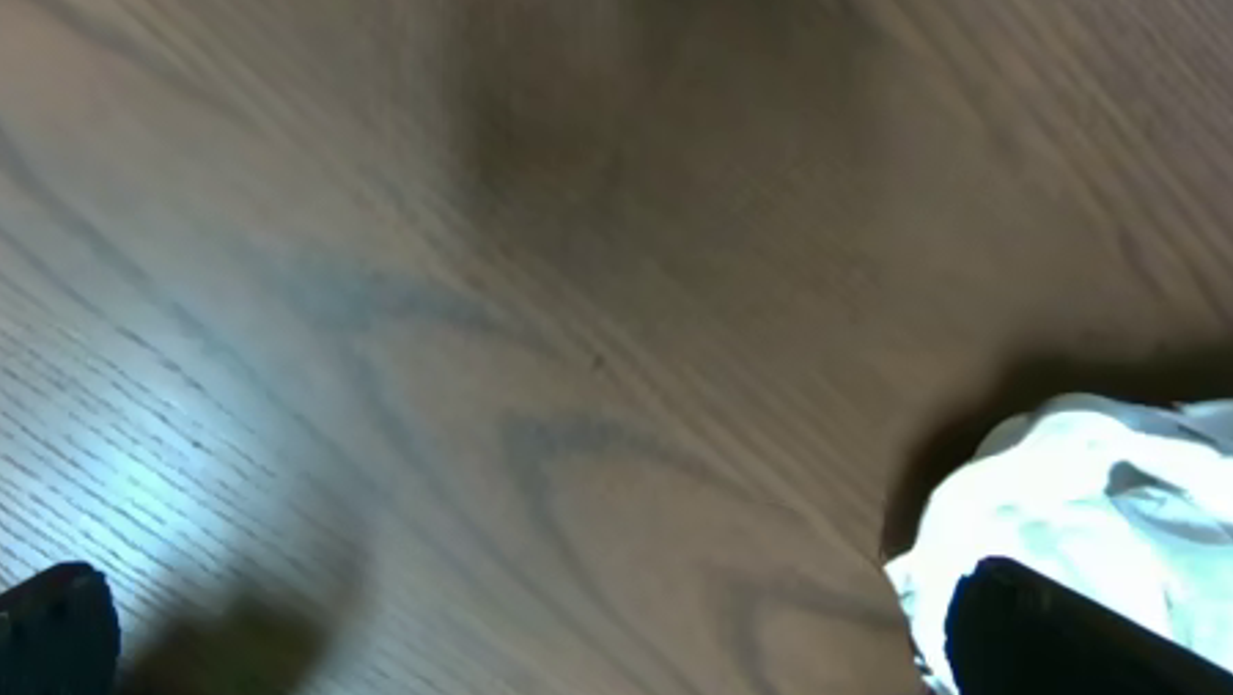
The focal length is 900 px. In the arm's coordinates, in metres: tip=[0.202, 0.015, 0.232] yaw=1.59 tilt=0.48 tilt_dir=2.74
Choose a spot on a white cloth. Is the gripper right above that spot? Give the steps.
White cloth: at (1209, 512)
Going straight down, the gripper lands at: (396, 370)
Gap right in the image: about 0.314 m
Gap up in the image: about -0.055 m
Image right, in the arm's axes = (cos(yaw), sin(yaw)) = (cos(1.59), sin(1.59)) = (-0.019, 1.000)
Image up, in the arm's axes = (-sin(yaw), cos(yaw)) = (-1.000, -0.019)
Move = gap right * image right + gap up * image up = 0.314 * (-0.019, 1.000) + (-0.055) * (-1.000, -0.019) = (0.049, 0.315) m
Target = tip + move = (0.202, 0.015) + (0.049, 0.315) = (0.251, 0.330) m
Distance to move = sqrt(0.049^2 + 0.315^2) = 0.319 m
Lined up (within 0.02 m)? 0.319 >= 0.02, so no
